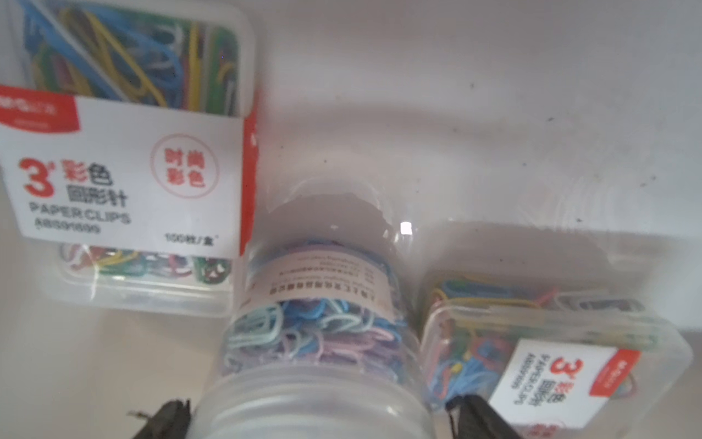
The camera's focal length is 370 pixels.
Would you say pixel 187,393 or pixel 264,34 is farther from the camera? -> pixel 187,393
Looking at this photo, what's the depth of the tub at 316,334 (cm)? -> 8.4 centimetres
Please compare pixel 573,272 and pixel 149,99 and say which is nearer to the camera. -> pixel 149,99
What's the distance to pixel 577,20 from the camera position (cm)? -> 8.9 centimetres
